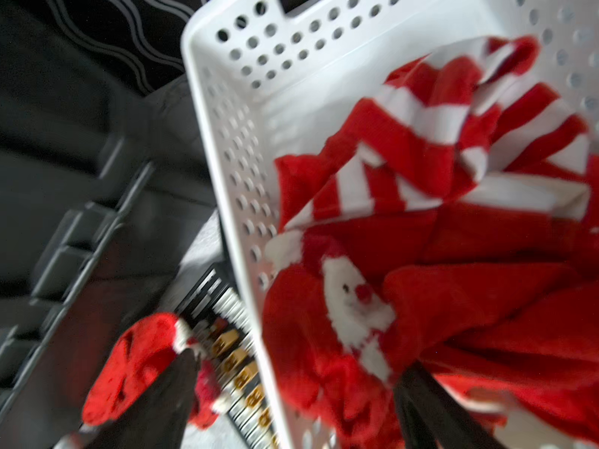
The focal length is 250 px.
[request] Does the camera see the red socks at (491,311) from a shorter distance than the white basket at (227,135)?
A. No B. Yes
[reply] B
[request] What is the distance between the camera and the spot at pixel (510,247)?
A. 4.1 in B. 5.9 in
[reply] A
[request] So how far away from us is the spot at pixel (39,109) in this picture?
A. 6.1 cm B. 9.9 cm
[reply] B
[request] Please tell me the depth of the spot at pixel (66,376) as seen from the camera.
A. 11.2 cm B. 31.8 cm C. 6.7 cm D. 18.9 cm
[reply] D
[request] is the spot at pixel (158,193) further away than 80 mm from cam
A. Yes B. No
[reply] A
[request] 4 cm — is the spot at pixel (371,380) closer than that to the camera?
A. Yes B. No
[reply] B
